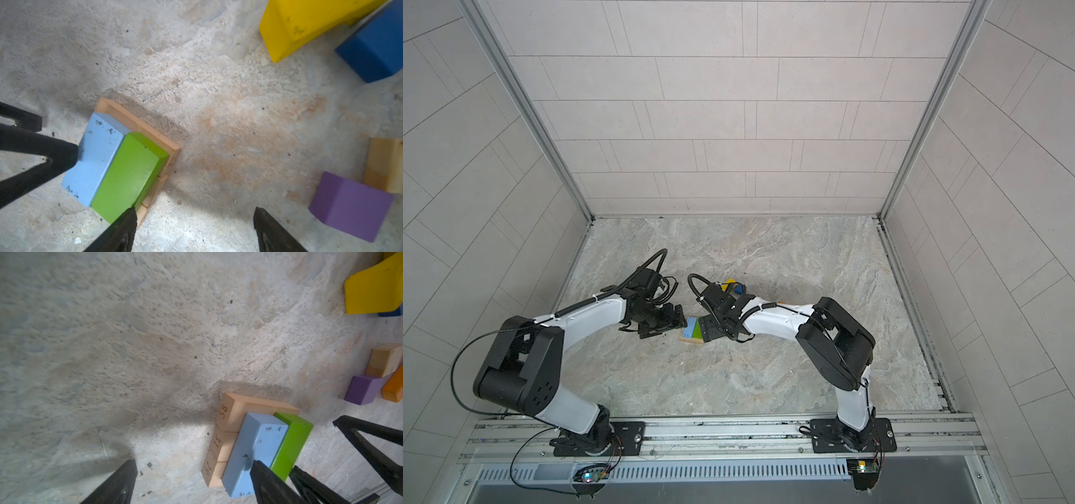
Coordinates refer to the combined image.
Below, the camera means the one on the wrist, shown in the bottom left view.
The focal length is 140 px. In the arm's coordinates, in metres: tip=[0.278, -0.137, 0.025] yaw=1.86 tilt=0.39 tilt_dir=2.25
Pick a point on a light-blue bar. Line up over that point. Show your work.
Light-blue bar: at (255, 448)
Spot straight below the gripper: (183, 447)
Error right in the picture ≈ 0.041 m
Error up in the picture ≈ 0.011 m
Picture right, in the arm's axes = (cos(yaw), sin(yaw)) = (cos(1.86), sin(1.86)) = (-0.285, 0.958)
Picture up, in the arm's axes = (-sin(yaw), cos(yaw)) = (-0.958, -0.285)
Move = error right × picture right + error up × picture up = 0.041 × (-0.285, 0.958) + 0.011 × (-0.958, -0.285) = (-0.022, 0.036) m
New position = tip + move = (0.278, -0.137) + (-0.022, 0.036) = (0.256, -0.101) m
Distance to move = √((-0.022)² + 0.036²) = 0.042 m
Lined up to begin with (within 0.02 m)? 0.042 ≥ 0.02, so no
